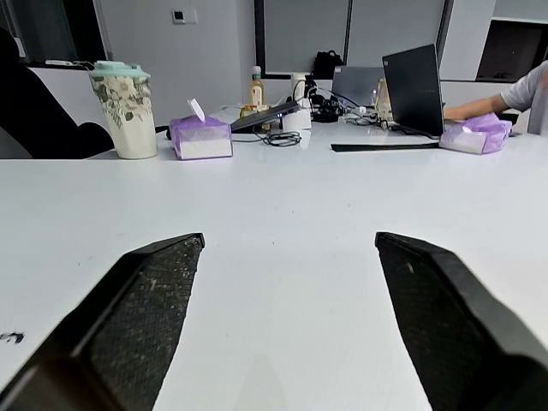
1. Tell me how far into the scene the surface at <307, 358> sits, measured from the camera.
~14.2 centimetres
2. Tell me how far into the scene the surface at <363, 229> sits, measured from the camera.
~27.6 centimetres
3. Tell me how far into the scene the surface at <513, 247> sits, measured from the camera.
~25.1 centimetres
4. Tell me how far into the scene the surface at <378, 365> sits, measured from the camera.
~14.0 centimetres
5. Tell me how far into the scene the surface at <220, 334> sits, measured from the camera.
~15.4 centimetres
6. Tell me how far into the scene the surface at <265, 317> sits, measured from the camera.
~16.6 centimetres
